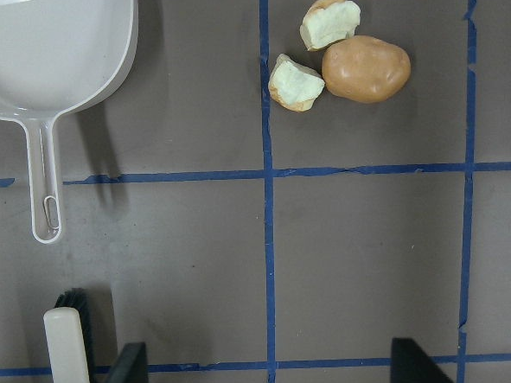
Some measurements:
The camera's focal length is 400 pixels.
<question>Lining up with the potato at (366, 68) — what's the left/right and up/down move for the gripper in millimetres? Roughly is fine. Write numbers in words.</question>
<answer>Right by one hundred twenty-four millimetres, up by one hundred seventy-one millimetres</answer>
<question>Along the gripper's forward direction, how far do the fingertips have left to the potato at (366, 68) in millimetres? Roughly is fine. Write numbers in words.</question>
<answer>Two hundred eighty-four millimetres</answer>
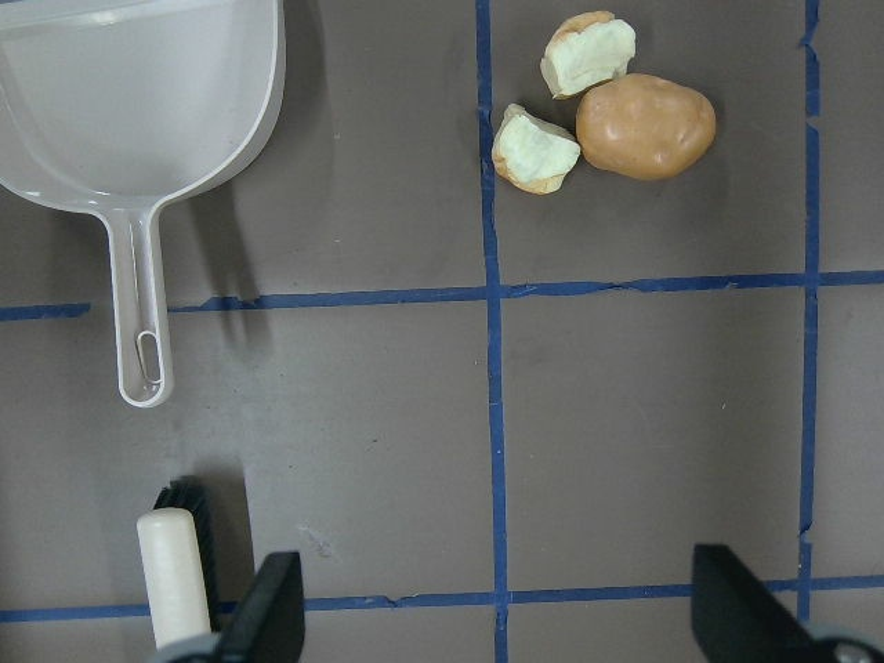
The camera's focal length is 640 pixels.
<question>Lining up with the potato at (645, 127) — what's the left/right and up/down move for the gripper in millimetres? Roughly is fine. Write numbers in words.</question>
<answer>Right by one hundred twenty-one millimetres, up by one hundred sixty-three millimetres</answer>
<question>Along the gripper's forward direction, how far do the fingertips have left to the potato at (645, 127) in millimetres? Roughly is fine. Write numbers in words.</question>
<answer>Two hundred eighty-eight millimetres</answer>
